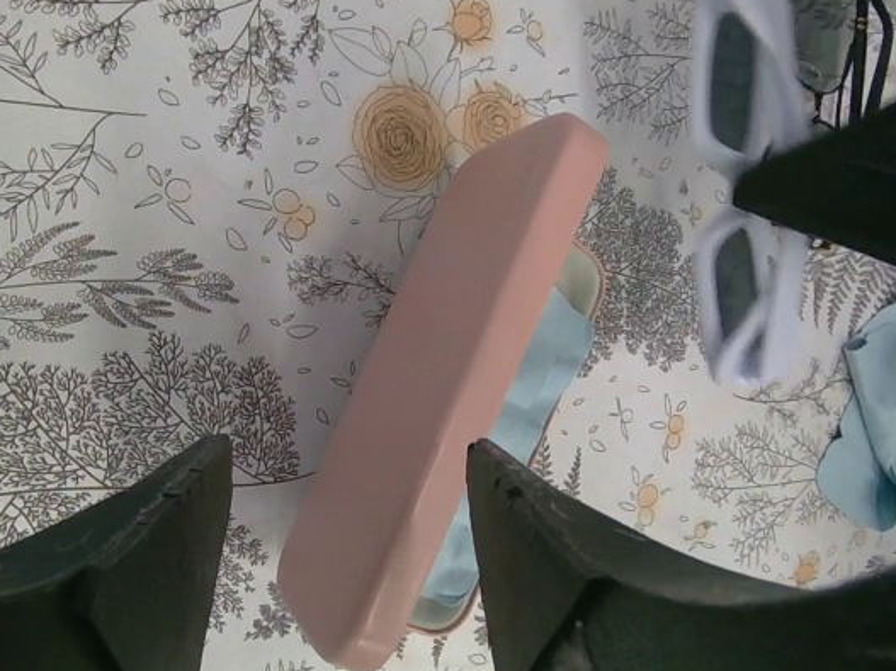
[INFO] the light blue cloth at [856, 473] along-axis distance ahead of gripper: 4.5 inches
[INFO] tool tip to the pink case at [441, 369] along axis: 1.3 inches
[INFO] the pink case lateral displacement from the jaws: 1.0 inches right
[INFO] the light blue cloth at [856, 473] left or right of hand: right
